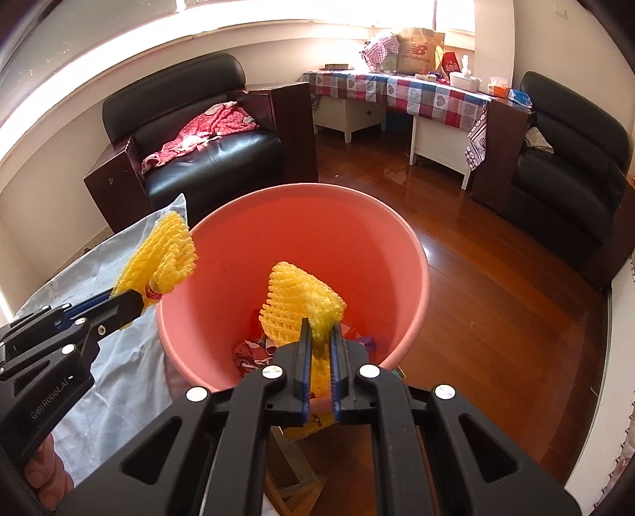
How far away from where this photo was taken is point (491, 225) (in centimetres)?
93.9

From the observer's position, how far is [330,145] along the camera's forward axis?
1626 mm

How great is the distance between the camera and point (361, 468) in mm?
423

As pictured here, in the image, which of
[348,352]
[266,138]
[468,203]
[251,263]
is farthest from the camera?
[468,203]

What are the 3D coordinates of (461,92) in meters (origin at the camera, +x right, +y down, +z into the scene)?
(0.660, -0.771, 0.797)

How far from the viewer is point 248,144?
861 mm

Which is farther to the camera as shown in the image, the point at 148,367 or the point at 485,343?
the point at 485,343

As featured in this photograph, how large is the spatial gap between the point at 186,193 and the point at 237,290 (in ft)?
2.182

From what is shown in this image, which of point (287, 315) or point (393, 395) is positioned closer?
point (393, 395)

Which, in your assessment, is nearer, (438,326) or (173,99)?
(438,326)

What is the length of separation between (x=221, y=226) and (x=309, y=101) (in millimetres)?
863

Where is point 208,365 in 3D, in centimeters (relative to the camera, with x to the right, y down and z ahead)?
(-9.0, 8.9, 17.5)

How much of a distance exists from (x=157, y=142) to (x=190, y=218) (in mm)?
530

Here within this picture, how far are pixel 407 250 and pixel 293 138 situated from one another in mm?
897

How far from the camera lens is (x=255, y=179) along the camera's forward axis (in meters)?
0.917

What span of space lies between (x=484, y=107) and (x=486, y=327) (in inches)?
36.21

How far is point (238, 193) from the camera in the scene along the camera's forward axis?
913 mm

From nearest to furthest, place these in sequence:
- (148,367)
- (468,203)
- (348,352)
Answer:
(348,352) < (148,367) < (468,203)

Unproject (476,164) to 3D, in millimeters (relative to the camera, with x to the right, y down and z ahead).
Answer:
(737, -440, 912)

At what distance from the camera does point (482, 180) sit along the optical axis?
944 mm

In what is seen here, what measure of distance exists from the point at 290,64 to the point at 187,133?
3.164 feet

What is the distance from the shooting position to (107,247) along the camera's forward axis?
285 millimetres

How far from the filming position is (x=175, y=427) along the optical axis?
50mm
